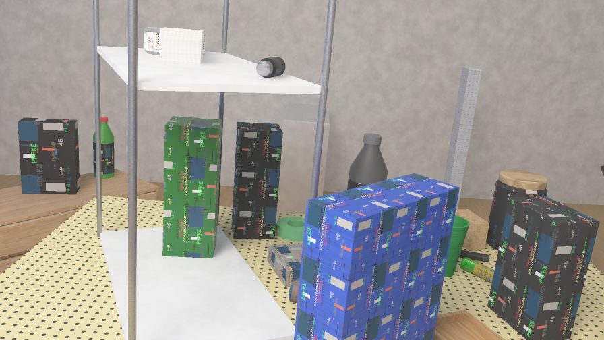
Give the depth of the battery near (477, 269) relative to the camera. Report lengths in m. Digits only.
Answer: 0.867
Now find how far the box near (191, 186) is from the battery near (477, 269). Report lengths in m. Digits only.
Answer: 0.465
What's the camera depth reading for the box near (191, 186), in m? Digits only.
Answer: 0.805
Does pixel (509, 239) fall at a range of less than 0.3 m from the camera?
Answer: nope
How far apart, point to point, are pixel (247, 296) and pixel (224, 339), in m? Digits only.
Answer: 0.105
